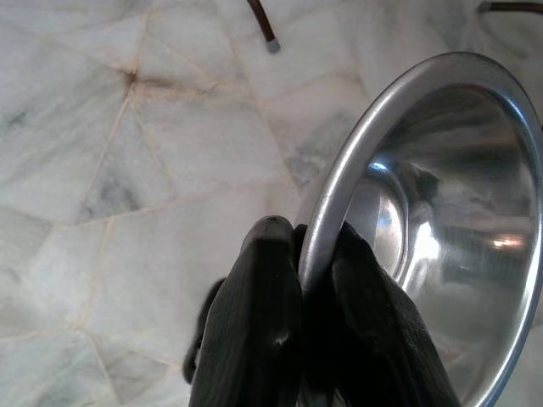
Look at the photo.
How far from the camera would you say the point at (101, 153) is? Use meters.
About 0.654 m
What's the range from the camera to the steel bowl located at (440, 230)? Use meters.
About 0.154 m
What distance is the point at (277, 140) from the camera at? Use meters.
About 0.740 m
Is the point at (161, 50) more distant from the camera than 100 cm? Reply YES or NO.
NO
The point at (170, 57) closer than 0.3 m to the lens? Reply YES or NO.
NO
